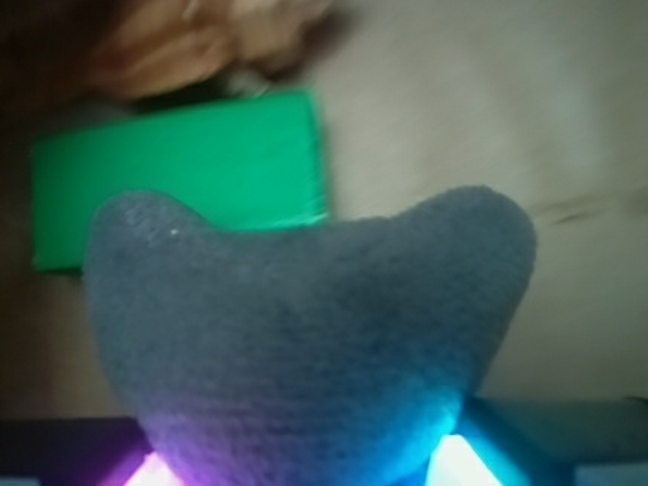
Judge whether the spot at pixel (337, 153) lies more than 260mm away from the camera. No
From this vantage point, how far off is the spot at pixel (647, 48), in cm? Approx. 11.4cm
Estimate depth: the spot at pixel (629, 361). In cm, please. Approx. 11.1cm
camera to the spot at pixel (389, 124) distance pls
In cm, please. Approx. 11.5cm
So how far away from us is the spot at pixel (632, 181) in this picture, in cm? Approx. 11.3cm
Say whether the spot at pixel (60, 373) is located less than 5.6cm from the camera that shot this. No
